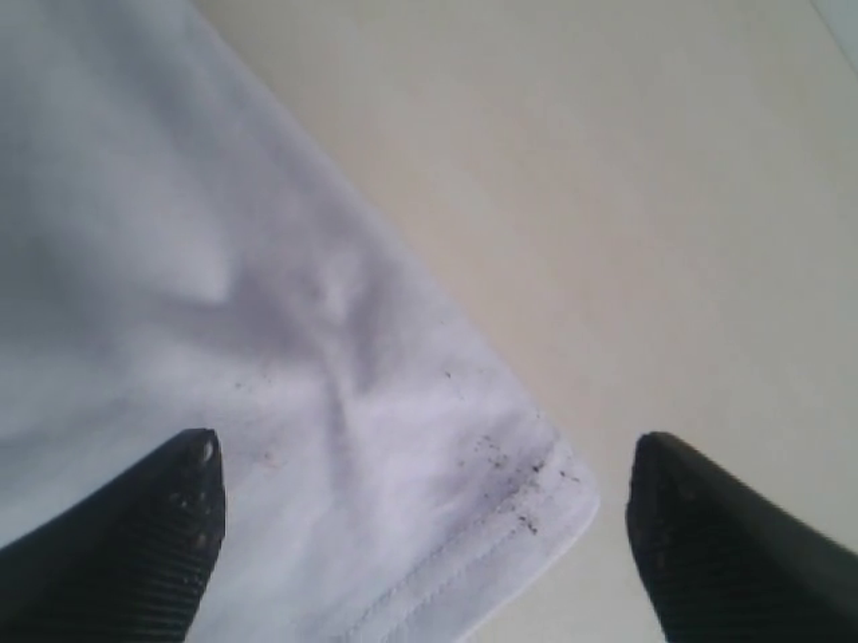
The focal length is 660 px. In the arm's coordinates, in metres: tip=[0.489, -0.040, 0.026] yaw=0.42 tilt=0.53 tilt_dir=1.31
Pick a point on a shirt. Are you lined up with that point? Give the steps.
Shirt: pixel (203, 268)
Where the gripper would land: (356, 433)
Offset right in the picture ≈ -0.037 m
Offset up in the picture ≈ 0.038 m
Picture right, in the arm's axes = (cos(yaw), sin(yaw)) = (cos(0.42), sin(0.42)) = (0.913, 0.408)
Picture up, in the arm's axes = (-sin(yaw), cos(yaw)) = (-0.408, 0.913)
Move = offset right · picture right + offset up · picture up = -0.037 · (0.913, 0.408) + 0.038 · (-0.408, 0.913) = (-0.049, 0.020) m
Target = tip + move = (0.489, -0.040) + (-0.049, 0.020) = (0.440, -0.020) m
Distance to move = √((-0.049)² + 0.020²) = 0.053 m
Lined up (within 0.02 m)? 0.053 ≥ 0.02, so no
